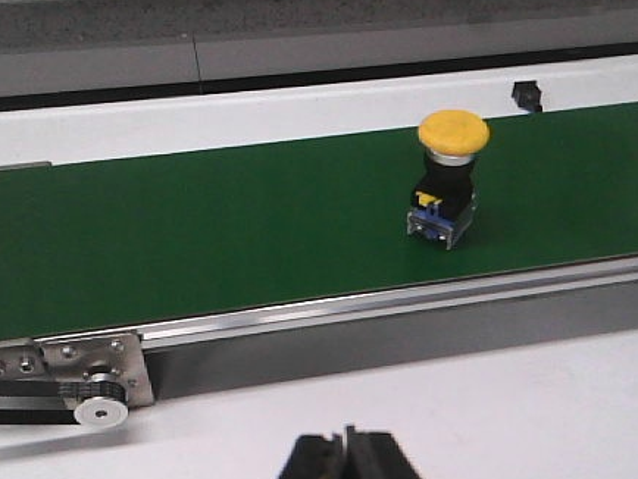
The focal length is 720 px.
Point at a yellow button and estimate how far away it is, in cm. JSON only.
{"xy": [459, 134], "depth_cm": 37.9}
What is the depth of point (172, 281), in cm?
40.9
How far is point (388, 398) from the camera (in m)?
0.441
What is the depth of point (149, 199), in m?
0.457
